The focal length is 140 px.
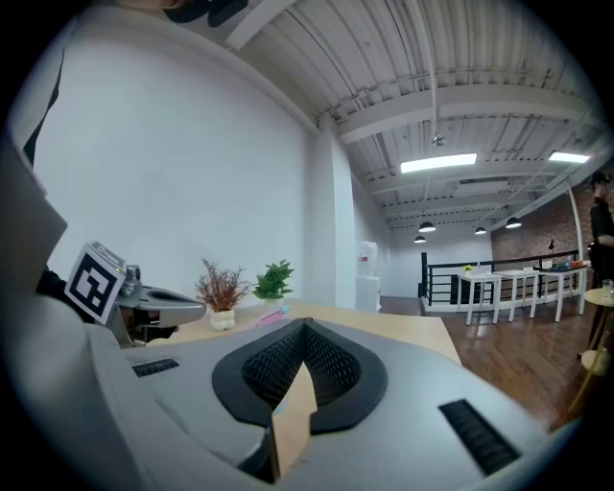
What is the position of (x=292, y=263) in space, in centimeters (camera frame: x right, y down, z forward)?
(-12.9, 16.6, 118.2)

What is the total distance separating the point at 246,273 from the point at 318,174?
46.49 inches

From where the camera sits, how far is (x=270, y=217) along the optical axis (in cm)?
102.6

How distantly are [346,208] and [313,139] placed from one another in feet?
3.067

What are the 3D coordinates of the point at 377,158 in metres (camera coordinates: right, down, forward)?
(1.258, -1.527, 2.254)

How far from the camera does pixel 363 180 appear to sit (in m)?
2.917

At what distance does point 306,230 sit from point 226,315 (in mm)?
981

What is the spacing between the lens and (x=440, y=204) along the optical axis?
3085 mm

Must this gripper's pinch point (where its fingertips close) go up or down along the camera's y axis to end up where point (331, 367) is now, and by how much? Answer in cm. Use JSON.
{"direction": "down", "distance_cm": 2.4}

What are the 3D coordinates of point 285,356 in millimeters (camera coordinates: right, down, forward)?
(-15, 76, 82)

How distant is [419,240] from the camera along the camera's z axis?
381.5cm

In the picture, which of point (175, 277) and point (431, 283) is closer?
point (175, 277)

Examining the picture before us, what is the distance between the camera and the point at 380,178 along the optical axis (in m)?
2.859

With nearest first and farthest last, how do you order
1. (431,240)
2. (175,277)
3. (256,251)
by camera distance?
(175,277), (256,251), (431,240)

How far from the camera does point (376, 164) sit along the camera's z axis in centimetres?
241.0

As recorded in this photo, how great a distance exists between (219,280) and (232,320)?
185mm

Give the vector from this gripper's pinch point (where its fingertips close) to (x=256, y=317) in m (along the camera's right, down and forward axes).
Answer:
(-0.259, 0.337, 0.578)

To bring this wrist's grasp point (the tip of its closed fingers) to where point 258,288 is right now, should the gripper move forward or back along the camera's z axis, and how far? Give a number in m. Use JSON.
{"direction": "forward", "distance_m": 0.613}

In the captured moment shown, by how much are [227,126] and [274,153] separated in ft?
1.387

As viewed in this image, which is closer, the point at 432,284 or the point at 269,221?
the point at 269,221

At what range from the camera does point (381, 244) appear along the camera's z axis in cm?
387.3

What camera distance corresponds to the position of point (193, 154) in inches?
23.47

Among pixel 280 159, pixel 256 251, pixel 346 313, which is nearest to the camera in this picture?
pixel 346 313

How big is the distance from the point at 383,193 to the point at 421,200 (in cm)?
132.7

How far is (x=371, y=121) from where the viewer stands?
1315mm

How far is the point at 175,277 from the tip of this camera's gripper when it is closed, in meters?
0.768

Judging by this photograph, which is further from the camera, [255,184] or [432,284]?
[432,284]
